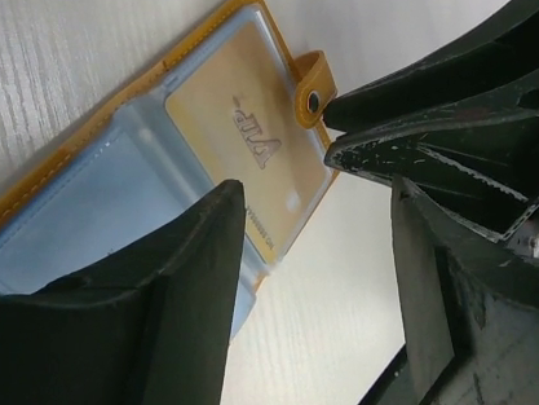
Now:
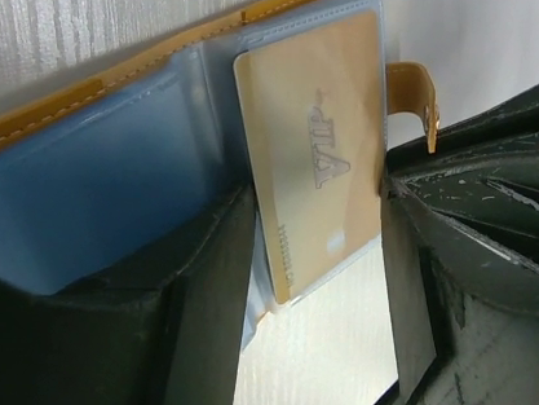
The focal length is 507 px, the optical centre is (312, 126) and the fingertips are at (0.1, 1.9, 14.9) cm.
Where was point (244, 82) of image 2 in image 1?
[177, 114]
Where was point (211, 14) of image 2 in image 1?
[132, 72]
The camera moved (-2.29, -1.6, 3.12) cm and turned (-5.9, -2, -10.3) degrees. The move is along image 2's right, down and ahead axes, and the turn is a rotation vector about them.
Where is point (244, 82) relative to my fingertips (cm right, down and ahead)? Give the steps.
Match in image 1: (177, 114)
Lens distortion: small
With the camera's turn undone = (177, 114) rotated by (5.9, 2, 10.3) degrees = (203, 40)
Disparity in y = 40 − 82 = -42 px
Pixels from centre = 40 − 126 = -86 px
Depth = (focal length × move down − pixels from centre × move ahead) ÷ disparity = (507 × (-1.6) − (-86) × 3.12) ÷ (-42) = (-811.2 − (-268.32)) ÷ (-42) = -542.88 ÷ (-42) = 12.9 cm
Right of the camera = (x − centre x) × depth ÷ focal length = (244 − 312) × 12.9 ÷ 507 = -1.7 cm
Down from the camera = (y − centre y) × depth ÷ focal length = (82 − 126) × 12.9 ÷ 507 = -1.1 cm
From the fingertips = (right, down, depth) − fingertips = (-1.7, -1.1, 12.9) − (0.1, 1.9, 14.9) = (-1.8, -3.0, -2.0) cm
Between the fingers? no
